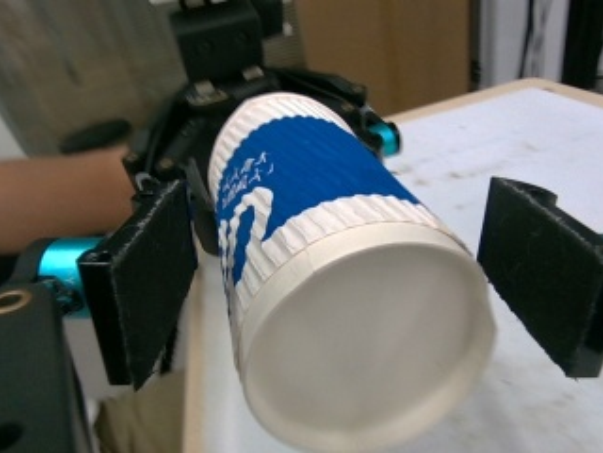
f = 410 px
further back: the spot at 287,374 or the spot at 594,219: the spot at 594,219
more distant: the spot at 10,55 or the spot at 345,382: the spot at 10,55
the spot at 19,106/the spot at 530,287 closer to camera: the spot at 530,287
the spot at 530,287 to the spot at 19,106 straight line: 2.427 m
the spot at 494,223 distance from lens: 0.096 m
range the spot at 345,382 to the spot at 594,219: 0.339 m
